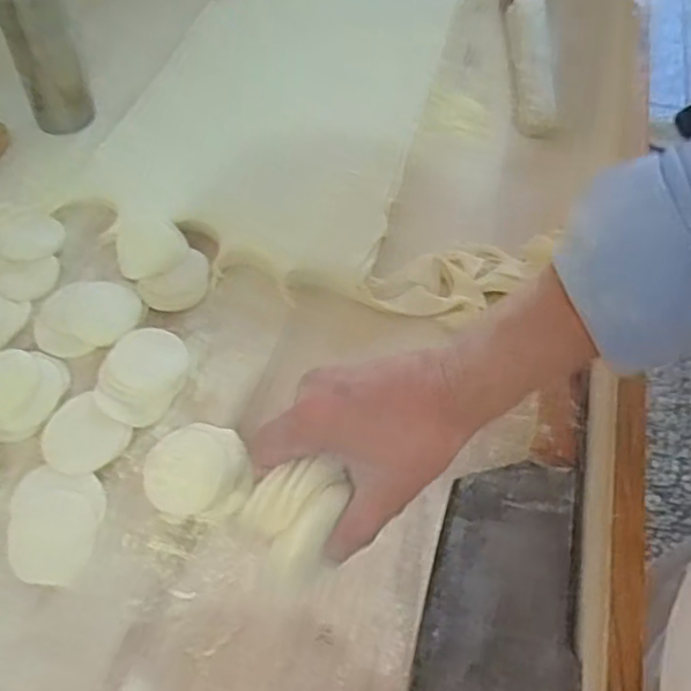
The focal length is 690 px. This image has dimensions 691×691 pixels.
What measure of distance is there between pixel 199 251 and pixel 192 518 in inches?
9.41

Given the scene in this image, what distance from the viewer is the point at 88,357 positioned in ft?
1.74

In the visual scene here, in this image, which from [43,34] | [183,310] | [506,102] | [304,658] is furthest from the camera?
[506,102]

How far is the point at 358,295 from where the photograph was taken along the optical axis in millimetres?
577

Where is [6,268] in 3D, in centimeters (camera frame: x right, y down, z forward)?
(-28.8, -6.5, 56.8)

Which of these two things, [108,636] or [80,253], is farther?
[80,253]

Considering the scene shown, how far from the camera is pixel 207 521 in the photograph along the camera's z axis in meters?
0.46

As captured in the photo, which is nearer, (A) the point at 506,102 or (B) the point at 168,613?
(B) the point at 168,613

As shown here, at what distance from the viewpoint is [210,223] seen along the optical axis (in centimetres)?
61.2

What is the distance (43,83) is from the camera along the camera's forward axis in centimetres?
66.1

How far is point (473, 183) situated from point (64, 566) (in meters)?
0.48

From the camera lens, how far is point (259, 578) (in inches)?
17.31

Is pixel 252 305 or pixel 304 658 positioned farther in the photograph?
pixel 252 305

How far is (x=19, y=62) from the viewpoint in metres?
0.65

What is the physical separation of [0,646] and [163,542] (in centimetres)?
11.2

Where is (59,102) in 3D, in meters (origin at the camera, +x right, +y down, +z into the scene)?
(-0.289, -0.246, 0.675)

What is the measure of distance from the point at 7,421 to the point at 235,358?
0.17 meters

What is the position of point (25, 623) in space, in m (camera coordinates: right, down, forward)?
(-0.199, 0.173, 0.422)

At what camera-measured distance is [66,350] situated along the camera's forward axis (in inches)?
20.76

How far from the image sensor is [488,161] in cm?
68.1

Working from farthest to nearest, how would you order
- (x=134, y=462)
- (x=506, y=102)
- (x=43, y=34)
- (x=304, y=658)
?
(x=506, y=102) → (x=43, y=34) → (x=134, y=462) → (x=304, y=658)

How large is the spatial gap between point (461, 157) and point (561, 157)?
10.1cm

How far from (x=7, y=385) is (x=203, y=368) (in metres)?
0.14
